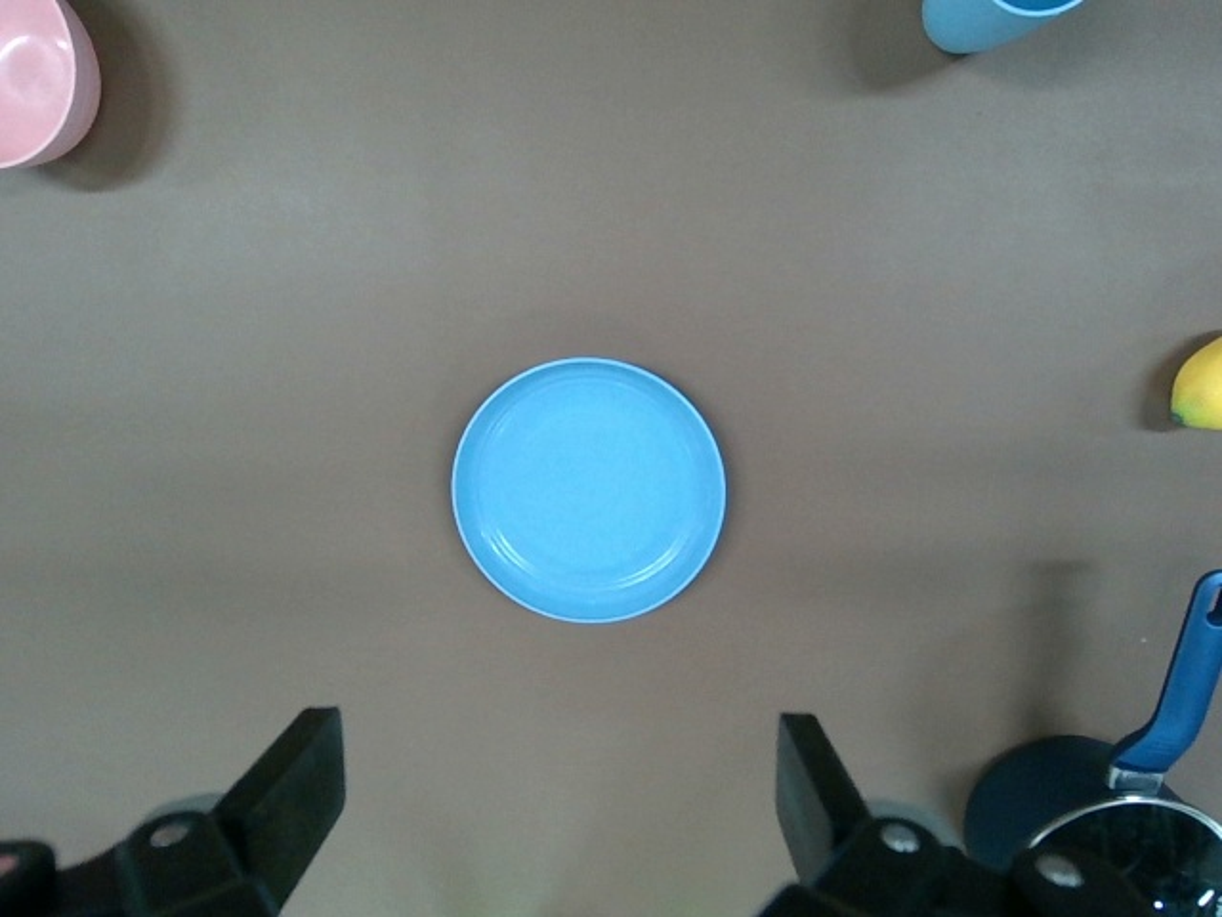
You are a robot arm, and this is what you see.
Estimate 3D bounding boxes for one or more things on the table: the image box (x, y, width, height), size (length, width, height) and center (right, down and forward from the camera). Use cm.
1. blue plate: [453, 357, 273, 266], [19.6, 19.4, 1.6], [-1.6, 2.5, 55.4] cm

